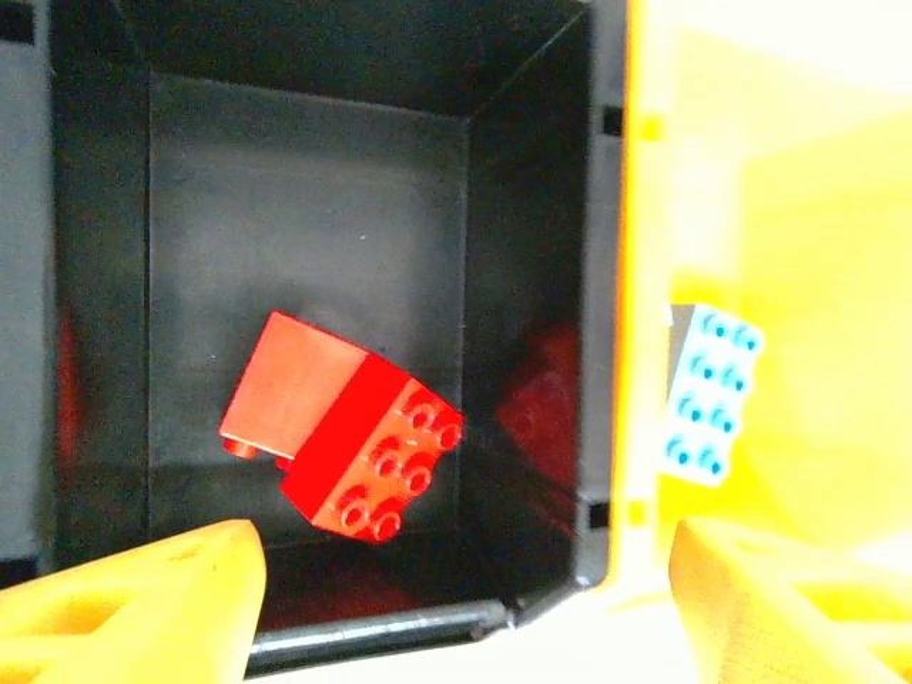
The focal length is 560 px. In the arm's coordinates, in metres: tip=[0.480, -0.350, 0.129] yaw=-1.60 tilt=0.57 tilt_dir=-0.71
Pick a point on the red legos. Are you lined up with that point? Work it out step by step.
Red legos: pixel (349, 449)
Where the gripper would land: (379, 466)
Gap right in the picture ≈ -0.008 m
Gap up in the picture ≈ 0.005 m
Picture right, in the arm's axes = (cos(yaw), sin(yaw)) = (cos(-1.60), sin(-1.60)) = (-0.029, -1.000)
Picture up, in the arm's axes = (-sin(yaw), cos(yaw)) = (1.000, -0.029)
Move = gap right × picture right + gap up × picture up = -0.008 × (-0.029, -1.000) + 0.005 × (1.000, -0.029) = (0.005, 0.008) m
Goal = tip + move = (0.480, -0.350) + (0.005, 0.008) = (0.485, -0.342) m
Length of the move = √(0.005² + 0.008²) = 0.009 m
Lined up (within 0.02 m)? 0.009 < 0.02, so yes
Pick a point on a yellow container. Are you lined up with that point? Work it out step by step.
Yellow container: pixel (770, 214)
Where the gripper would land: (379, 466)
Gap right in the picture ≈ 0.158 m
Gap up in the picture ≈ 0.080 m
Picture right, in the arm's axes = (cos(yaw), sin(yaw)) = (cos(-1.60), sin(-1.60)) = (-0.029, -1.000)
Picture up, in the arm's axes = (-sin(yaw), cos(yaw)) = (1.000, -0.029)
Move = gap right × picture right + gap up × picture up = 0.158 × (-0.029, -1.000) + 0.080 × (1.000, -0.029) = (0.075, -0.160) m
Goal = tip + move = (0.480, -0.350) + (0.075, -0.160) = (0.555, -0.510) m
Length of the move = √(0.075² + (-0.160)²) = 0.177 m
Lined up (within 0.02 m)? 0.177 ≥ 0.02, so no
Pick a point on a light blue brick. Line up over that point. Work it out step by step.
Light blue brick: pixel (711, 398)
Where the gripper would land: (379, 466)
Gap right in the picture ≈ 0.127 m
Gap up in the picture ≈ 0.010 m
Picture right, in the arm's axes = (cos(yaw), sin(yaw)) = (cos(-1.60), sin(-1.60)) = (-0.029, -1.000)
Picture up, in the arm's axes = (-sin(yaw), cos(yaw)) = (1.000, -0.029)
Move = gap right × picture right + gap up × picture up = 0.127 × (-0.029, -1.000) + 0.010 × (1.000, -0.029) = (0.006, -0.127) m
Goal = tip + move = (0.480, -0.350) + (0.006, -0.127) = (0.486, -0.477) m
Length of the move = √(0.006² + (-0.127)²) = 0.127 m
Lined up before moving (within 0.02 m)? 0.127 ≥ 0.02, so no
